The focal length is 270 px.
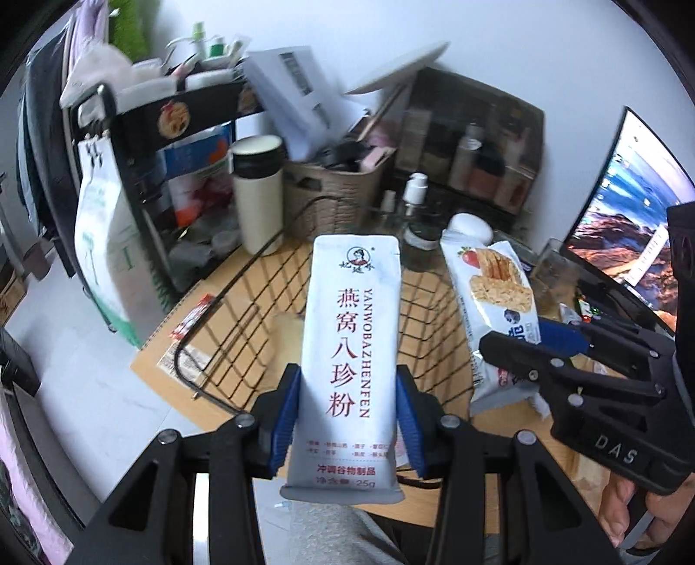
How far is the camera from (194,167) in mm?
464

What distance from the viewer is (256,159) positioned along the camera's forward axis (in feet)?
0.925

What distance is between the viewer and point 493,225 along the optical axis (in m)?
0.411

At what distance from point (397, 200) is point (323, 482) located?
40.8 cm

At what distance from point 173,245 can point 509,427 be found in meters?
0.636

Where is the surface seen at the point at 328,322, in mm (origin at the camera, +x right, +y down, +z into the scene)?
(-8, 13, 128)

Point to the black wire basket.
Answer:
(243, 304)

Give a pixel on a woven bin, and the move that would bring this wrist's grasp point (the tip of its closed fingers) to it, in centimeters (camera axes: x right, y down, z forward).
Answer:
(339,187), offset (-0.6, -18.3, 21.4)

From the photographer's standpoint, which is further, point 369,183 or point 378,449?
point 369,183

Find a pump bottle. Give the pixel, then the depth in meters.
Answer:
[415, 196], 0.382 meters

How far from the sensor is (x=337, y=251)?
15.3cm

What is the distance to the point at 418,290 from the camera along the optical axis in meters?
0.398

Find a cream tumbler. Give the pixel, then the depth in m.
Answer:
(256,196), 0.321 m

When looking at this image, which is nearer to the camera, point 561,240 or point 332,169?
point 332,169

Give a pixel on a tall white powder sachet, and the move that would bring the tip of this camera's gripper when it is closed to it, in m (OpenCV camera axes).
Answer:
[350,348], offset (0.003, -0.011, -0.011)

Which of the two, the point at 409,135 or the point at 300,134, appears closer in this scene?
the point at 300,134

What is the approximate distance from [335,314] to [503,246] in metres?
0.125

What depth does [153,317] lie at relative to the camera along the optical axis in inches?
12.72

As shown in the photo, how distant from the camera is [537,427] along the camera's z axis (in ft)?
0.838

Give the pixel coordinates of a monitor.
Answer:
[626,235]

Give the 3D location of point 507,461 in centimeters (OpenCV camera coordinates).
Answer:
(5.2, 5.2, 6.0)

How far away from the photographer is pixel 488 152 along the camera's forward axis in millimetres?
337
